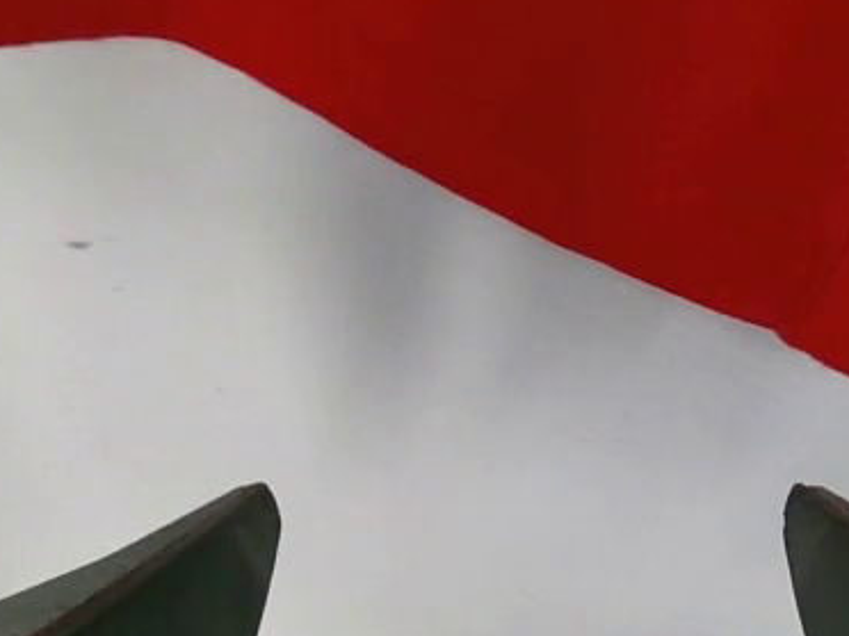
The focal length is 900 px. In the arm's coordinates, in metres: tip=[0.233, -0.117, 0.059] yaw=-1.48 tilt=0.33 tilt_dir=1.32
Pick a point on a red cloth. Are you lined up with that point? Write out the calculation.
Red cloth: at (742, 69)
Where the gripper would land: (606, 321)
Error right in the image ≈ 0.020 m
Error up in the image ≈ 0.057 m
Image right, in the arm's axes = (cos(yaw), sin(yaw)) = (cos(-1.48), sin(-1.48)) = (0.091, -0.996)
Image up, in the arm's axes = (-sin(yaw), cos(yaw)) = (0.996, 0.091)
Move = error right × image right + error up × image up = 0.020 × (0.091, -0.996) + 0.057 × (0.996, 0.091) = (0.059, -0.015) m
Goal = tip + move = (0.233, -0.117) + (0.059, -0.015) = (0.292, -0.132) m
Length of the move = √(0.059² + (-0.015)²) = 0.061 m
Lined up (within 0.02 m)? 0.061 ≥ 0.02, so no
